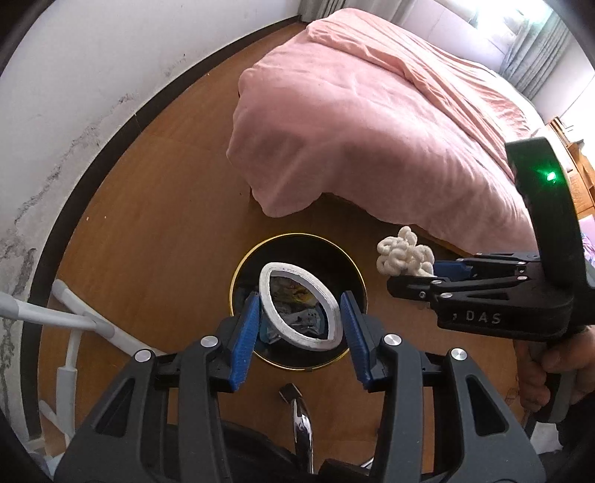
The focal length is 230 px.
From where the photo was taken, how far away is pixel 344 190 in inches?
17.36

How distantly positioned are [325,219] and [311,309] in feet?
1.06

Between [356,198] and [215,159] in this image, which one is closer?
[356,198]

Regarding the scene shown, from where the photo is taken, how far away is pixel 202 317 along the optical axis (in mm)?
536

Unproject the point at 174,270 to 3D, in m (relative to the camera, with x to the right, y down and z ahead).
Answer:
(-0.342, 0.079, 0.562)

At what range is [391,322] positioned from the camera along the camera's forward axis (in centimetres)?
65.1

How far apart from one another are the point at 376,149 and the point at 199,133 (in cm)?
72.3

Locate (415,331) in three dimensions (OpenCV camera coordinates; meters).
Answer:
(0.397, 0.305, 0.659)

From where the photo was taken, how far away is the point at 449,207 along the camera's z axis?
15.60 inches

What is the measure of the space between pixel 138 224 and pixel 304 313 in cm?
55.6

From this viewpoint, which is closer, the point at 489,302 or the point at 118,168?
the point at 489,302

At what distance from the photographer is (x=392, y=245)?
17.6 cm

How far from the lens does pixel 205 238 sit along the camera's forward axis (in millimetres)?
617

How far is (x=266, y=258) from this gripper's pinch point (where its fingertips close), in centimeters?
31.6

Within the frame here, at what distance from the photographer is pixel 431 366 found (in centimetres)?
6.1

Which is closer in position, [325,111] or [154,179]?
[325,111]

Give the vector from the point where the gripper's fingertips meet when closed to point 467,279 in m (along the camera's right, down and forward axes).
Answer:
(0.141, -0.003, 0.021)

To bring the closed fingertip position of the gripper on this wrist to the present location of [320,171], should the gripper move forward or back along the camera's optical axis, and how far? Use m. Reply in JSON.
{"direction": "forward", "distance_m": 0.233}

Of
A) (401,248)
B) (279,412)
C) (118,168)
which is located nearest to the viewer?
(401,248)

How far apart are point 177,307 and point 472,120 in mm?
1150

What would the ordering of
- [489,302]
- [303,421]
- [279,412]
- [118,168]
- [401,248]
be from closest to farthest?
1. [489,302]
2. [401,248]
3. [303,421]
4. [279,412]
5. [118,168]

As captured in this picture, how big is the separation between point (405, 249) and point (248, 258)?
27.6cm

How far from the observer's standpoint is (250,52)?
3.678 ft

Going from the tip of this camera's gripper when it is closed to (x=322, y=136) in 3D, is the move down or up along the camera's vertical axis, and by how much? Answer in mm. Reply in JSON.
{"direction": "up", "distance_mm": 190}

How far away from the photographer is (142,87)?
22.75 inches

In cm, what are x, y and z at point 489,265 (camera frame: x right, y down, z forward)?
(15.4, 1.9, 13.6)

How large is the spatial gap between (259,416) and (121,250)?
615mm
